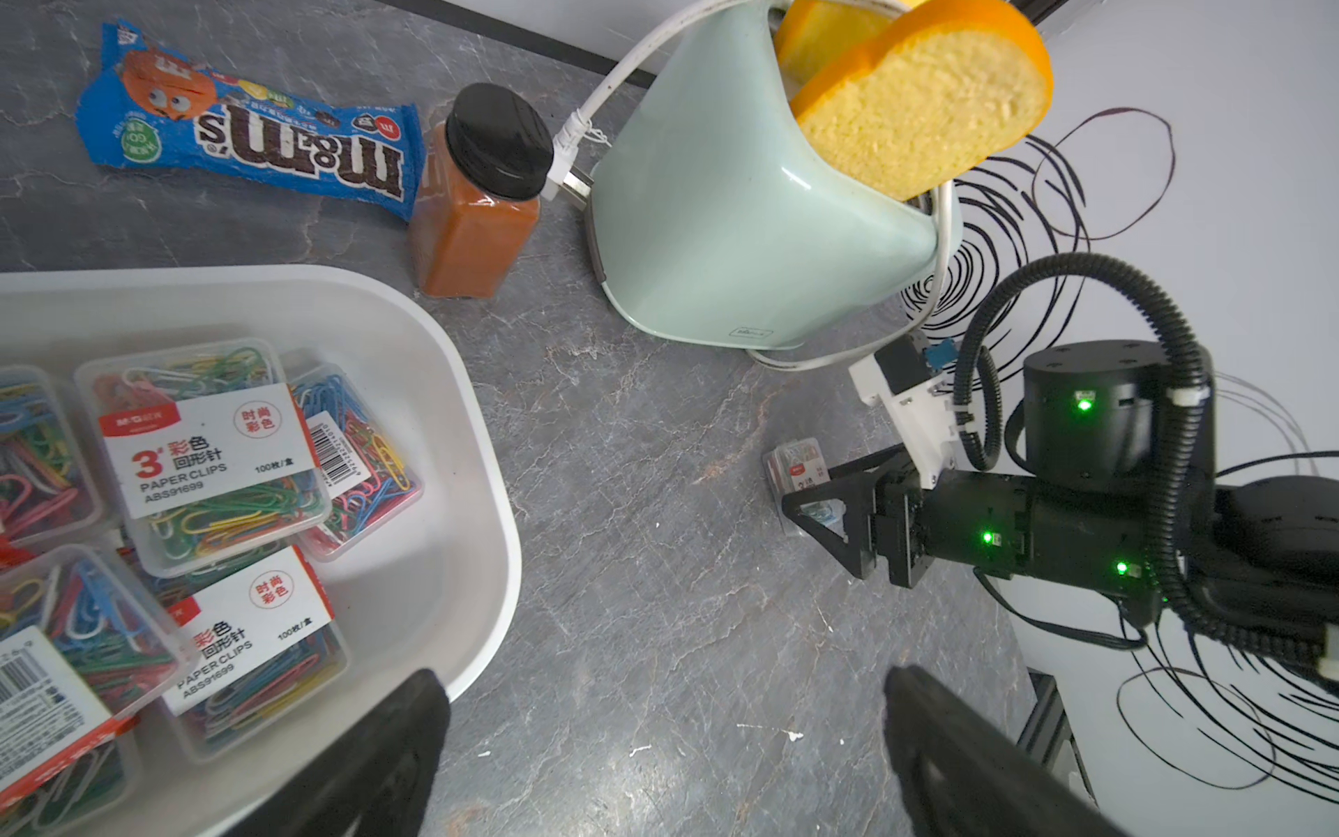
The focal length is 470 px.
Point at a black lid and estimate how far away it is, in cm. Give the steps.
Location: (499, 141)
Endpoints: (480, 187), (518, 96)
Size in the image = √((518 − 480)² + (187 − 96)²) = 99 px
Actual size ≈ 4.3 cm
Distance from the camera = focal length × actual size ÷ size in the image = 470 × 4.3 ÷ 99 = 20.4 cm
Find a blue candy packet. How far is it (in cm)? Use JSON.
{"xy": [164, 111], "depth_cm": 20.2}
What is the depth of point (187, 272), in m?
0.156
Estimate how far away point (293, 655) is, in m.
0.180
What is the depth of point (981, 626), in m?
0.538
